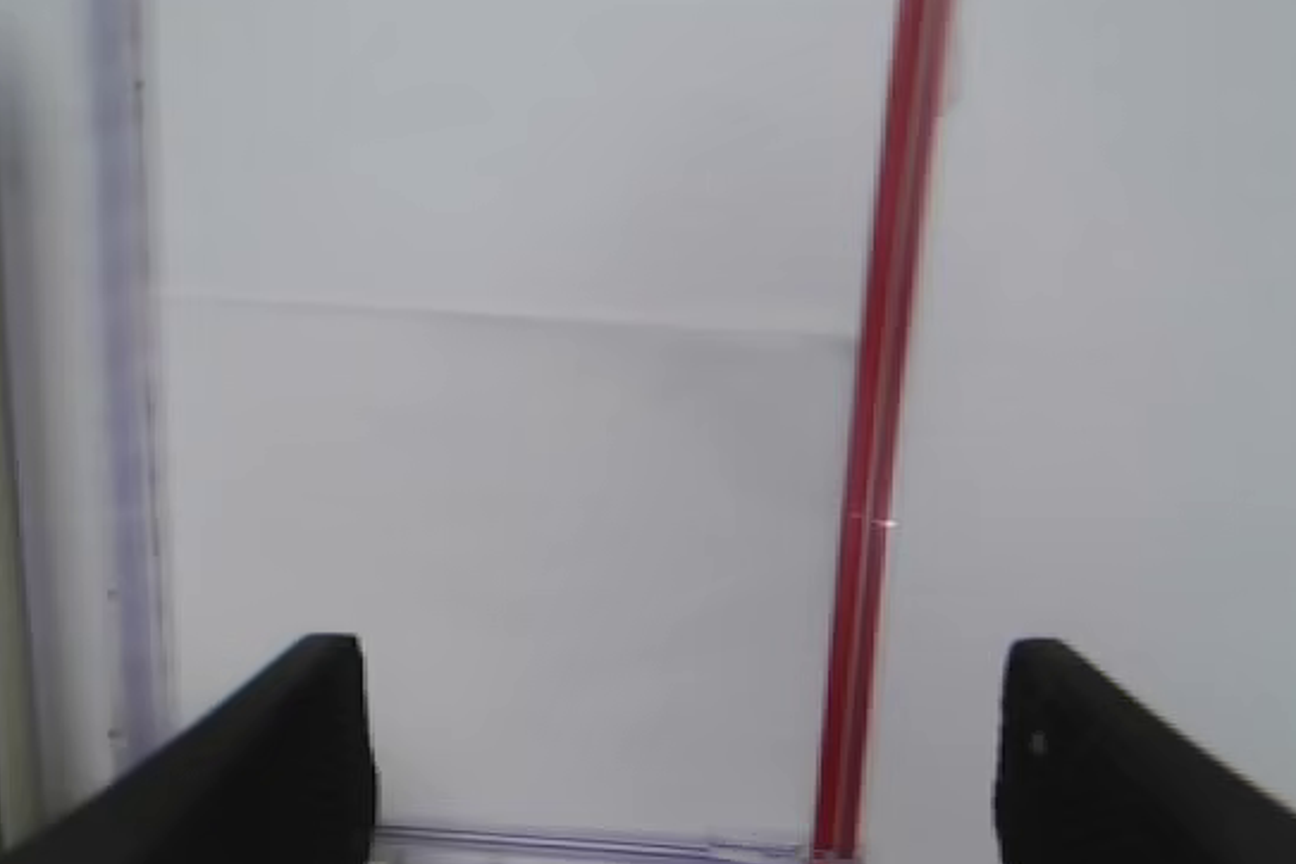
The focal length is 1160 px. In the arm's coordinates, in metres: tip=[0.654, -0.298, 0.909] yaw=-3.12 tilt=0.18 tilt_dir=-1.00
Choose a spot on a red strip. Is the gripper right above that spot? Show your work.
Red strip: pixel (927, 1)
Where the gripper would land: (739, 416)
Gap right in the picture ≈ 0.035 m
Gap up in the picture ≈ 0.085 m
Picture right, in the arm's axes = (cos(yaw), sin(yaw)) = (cos(-3.12), sin(-3.12)) = (-1.000, -0.022)
Picture up, in the arm's axes = (-sin(yaw), cos(yaw)) = (0.022, -1.000)
Move = gap right × picture right + gap up × picture up = 0.035 × (-1.000, -0.022) + 0.085 × (0.022, -1.000) = (-0.033, -0.086) m
New position = tip + move = (0.654, -0.298) + (-0.033, -0.086) = (0.621, -0.384) m
Length of the move = √((-0.033)² + (-0.086)²) = 0.092 m
Lined up (within 0.02 m)? 0.092 ≥ 0.02, so no
